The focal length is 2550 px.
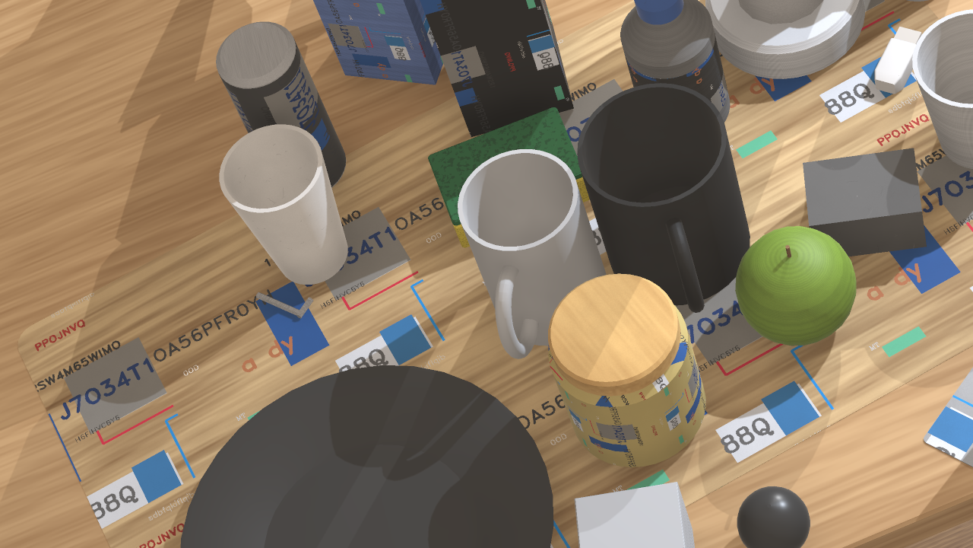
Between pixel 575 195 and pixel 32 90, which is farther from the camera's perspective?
pixel 32 90

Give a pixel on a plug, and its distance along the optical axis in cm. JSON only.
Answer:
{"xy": [896, 61], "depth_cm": 166.3}

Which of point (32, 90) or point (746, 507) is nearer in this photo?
point (746, 507)

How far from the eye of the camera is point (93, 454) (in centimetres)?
164.9

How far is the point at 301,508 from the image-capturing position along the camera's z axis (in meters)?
1.59

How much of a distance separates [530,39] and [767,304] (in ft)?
0.82

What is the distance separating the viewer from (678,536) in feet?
4.78

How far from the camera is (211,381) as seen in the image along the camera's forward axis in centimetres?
166.0

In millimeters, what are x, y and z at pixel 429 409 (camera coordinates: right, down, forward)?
(-36, 85, 1599)

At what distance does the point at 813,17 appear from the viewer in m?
1.67

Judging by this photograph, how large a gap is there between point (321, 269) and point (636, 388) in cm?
28.0

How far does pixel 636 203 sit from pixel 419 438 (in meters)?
0.21

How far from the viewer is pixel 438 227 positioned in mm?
1689

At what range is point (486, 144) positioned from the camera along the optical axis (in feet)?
5.50

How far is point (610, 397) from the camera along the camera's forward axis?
1.49 meters

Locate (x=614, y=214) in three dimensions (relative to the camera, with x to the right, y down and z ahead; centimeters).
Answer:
(7.8, -3.6, 154.5)

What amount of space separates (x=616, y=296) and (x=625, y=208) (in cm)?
5.8

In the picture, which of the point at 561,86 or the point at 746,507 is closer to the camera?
the point at 746,507

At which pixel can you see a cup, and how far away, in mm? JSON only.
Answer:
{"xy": [276, 181], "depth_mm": 1669}
